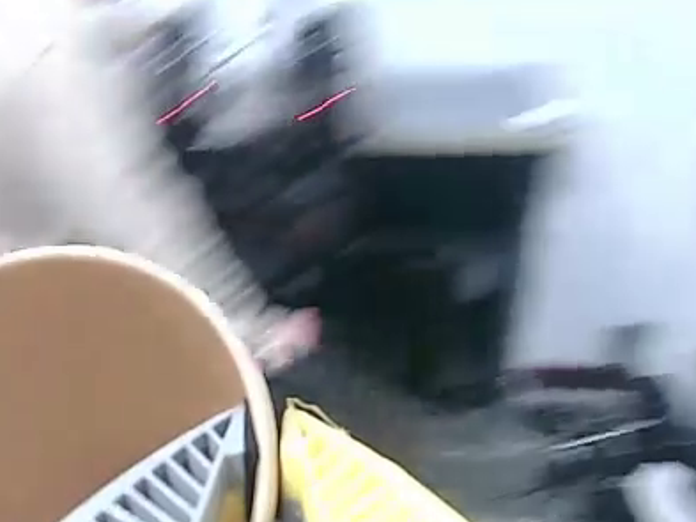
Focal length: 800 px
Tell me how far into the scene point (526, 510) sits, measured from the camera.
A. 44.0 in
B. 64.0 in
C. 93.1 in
B
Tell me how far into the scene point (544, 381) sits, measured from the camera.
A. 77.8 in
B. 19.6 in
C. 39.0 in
A
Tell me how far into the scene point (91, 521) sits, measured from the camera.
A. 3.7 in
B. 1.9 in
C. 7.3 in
A
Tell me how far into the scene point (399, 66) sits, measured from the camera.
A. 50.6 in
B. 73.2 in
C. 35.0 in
B
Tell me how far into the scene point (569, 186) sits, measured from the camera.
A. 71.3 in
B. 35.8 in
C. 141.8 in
A
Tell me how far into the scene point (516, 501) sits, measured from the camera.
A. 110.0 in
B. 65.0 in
B
